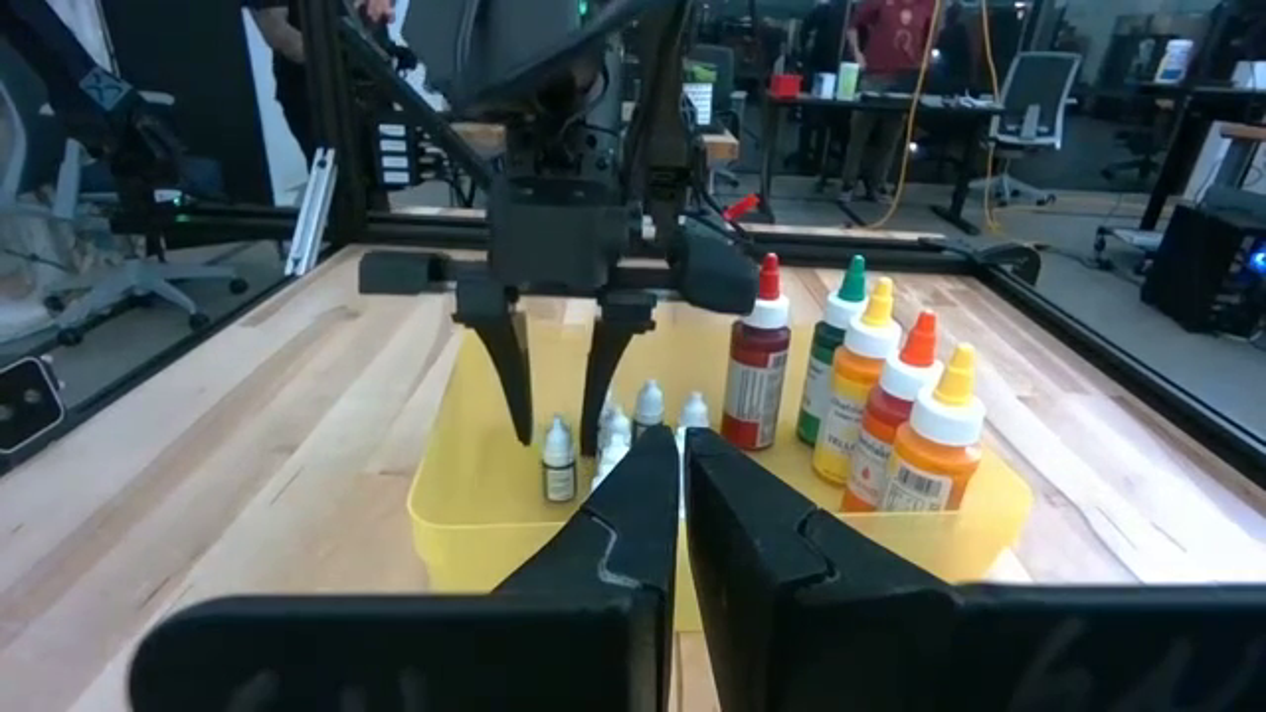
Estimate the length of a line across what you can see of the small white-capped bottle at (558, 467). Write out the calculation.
Actual size ≈ 4.7 cm
Opposite edges: (553, 418), (562, 501)
Size in the image = √((562 - 553)² + (501 - 418)²) = 83 px
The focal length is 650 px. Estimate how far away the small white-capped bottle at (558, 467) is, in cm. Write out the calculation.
Depth = focal length · actual size / size in the image = 650 · 4.7 / 83 = 36.8 cm
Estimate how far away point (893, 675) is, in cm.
4.3
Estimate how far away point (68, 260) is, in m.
2.301
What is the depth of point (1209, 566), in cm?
32.5
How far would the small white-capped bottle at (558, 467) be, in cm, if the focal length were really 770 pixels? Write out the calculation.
Depth = focal length · actual size / size in the image = 770 · 4.7 / 83 = 43.6 cm
